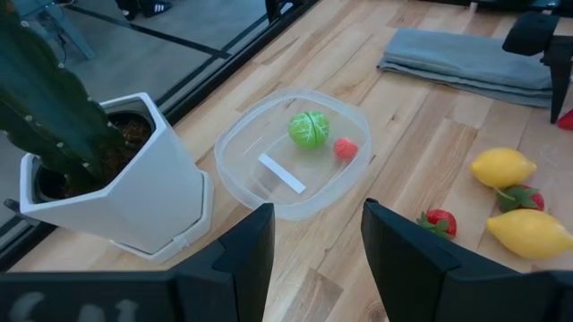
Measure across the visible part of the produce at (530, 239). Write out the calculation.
Real size: about 4.2 cm
Edges: (530, 209), (530, 258)
Size in pixels = 258 - 209 = 49 px
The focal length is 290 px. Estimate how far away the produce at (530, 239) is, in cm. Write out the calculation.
Distance from the camera = focal length * real size / size in pixels = 290 * 4.2 / 49 = 24.9 cm
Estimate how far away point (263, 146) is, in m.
0.407
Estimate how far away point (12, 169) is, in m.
1.842
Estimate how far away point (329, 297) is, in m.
0.280
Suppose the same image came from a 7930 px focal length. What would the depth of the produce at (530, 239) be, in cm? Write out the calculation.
Distance from the camera = focal length * real size / size in pixels = 7930 * 4.2 / 49 = 679.7 cm
